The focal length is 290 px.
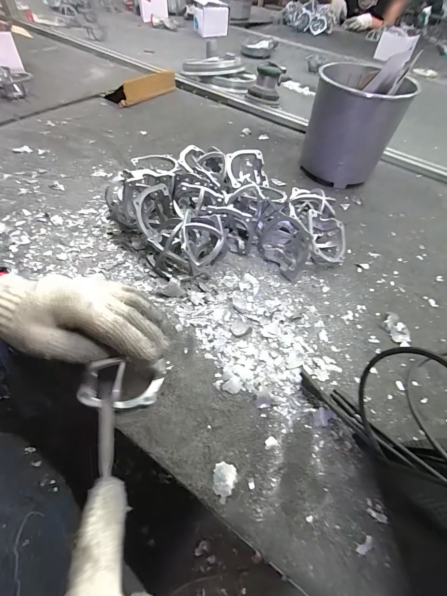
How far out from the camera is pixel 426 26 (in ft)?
5.857

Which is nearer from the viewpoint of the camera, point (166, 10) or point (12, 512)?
point (12, 512)

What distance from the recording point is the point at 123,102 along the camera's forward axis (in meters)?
0.818

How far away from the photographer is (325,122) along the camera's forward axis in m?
0.550

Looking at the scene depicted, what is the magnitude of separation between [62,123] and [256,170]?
51.2 cm

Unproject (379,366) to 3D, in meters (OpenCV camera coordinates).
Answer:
(0.200, 0.088, 0.366)

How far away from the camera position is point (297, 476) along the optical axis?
0.283m

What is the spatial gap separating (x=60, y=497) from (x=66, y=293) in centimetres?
26.8

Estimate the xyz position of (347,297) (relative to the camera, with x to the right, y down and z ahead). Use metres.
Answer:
(0.189, 0.000, 0.437)

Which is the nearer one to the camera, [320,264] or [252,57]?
[320,264]

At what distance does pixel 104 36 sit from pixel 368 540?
5.779ft

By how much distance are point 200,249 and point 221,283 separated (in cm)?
5.9

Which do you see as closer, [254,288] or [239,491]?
[239,491]

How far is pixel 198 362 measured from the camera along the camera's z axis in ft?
1.150

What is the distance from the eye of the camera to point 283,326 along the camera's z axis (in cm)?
39.1

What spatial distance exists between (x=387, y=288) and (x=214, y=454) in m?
0.363

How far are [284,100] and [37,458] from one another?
112.6cm

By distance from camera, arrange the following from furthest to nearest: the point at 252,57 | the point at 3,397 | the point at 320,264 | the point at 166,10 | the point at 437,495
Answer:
the point at 166,10 → the point at 252,57 → the point at 3,397 → the point at 320,264 → the point at 437,495

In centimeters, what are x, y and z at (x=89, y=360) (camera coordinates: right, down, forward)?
(-13.1, 6.2, 28.2)

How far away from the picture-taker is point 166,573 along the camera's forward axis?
799 millimetres

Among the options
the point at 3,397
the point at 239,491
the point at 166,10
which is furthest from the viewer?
the point at 166,10

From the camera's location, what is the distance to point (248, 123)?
0.810m

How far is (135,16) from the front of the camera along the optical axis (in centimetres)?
159.5
